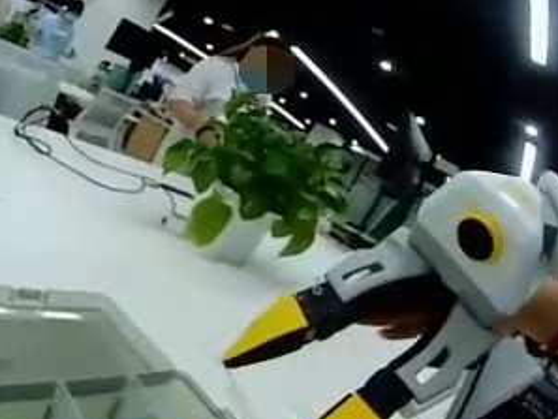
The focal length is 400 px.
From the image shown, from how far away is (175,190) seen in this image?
1.13 metres

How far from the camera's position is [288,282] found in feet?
2.86

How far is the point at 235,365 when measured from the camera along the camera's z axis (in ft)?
0.60

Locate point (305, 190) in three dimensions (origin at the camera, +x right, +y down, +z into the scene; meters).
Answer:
(0.048, -0.035, 0.720)

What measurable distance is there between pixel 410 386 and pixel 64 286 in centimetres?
34.7

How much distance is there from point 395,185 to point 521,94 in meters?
2.64

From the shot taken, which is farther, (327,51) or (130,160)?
(327,51)

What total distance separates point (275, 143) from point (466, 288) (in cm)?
57.0

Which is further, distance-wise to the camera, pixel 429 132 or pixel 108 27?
pixel 429 132

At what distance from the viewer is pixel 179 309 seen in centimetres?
46.8

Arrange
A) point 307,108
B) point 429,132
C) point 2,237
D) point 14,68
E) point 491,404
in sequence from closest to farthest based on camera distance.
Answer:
point 2,237, point 14,68, point 491,404, point 429,132, point 307,108

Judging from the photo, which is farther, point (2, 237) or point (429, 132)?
point (429, 132)

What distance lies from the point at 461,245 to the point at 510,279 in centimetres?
3.1

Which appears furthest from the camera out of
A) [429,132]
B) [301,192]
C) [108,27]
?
[429,132]

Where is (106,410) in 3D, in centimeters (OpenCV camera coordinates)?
(-11.6, 13.3, 22.3)

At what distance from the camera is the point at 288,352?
0.637 feet

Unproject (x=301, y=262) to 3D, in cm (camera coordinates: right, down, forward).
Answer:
(6.7, 15.5, 116.7)

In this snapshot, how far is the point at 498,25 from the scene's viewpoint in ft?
9.65

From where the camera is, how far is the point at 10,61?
89.0cm

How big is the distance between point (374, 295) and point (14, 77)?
3.810 ft

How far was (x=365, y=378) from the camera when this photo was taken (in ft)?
1.90

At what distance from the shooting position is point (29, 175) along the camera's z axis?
0.59 m

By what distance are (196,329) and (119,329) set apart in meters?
0.15
